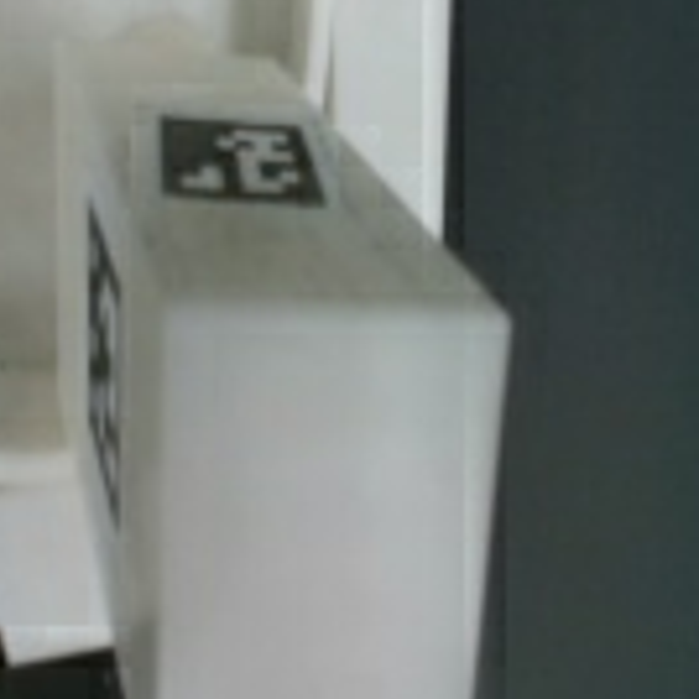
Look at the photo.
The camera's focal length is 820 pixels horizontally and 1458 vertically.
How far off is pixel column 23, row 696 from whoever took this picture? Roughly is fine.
7 in
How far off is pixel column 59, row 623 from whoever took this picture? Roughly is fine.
6 in
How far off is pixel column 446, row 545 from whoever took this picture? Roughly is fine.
4 in
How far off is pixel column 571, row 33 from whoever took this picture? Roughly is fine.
7 in
